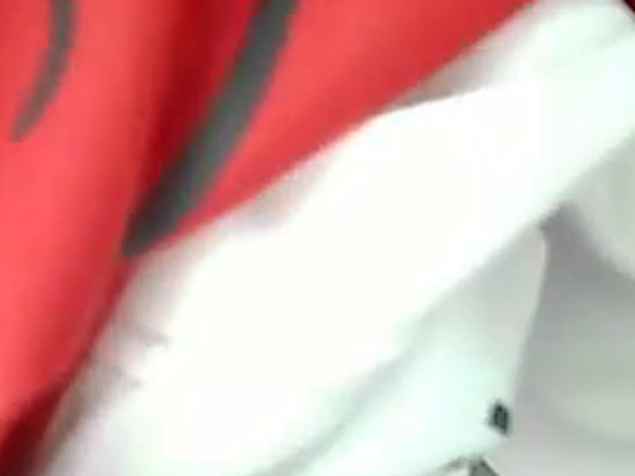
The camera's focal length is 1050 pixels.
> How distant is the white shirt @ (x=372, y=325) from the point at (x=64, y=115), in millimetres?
Roughly 28mm.
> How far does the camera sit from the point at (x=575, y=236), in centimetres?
About 10.9cm.
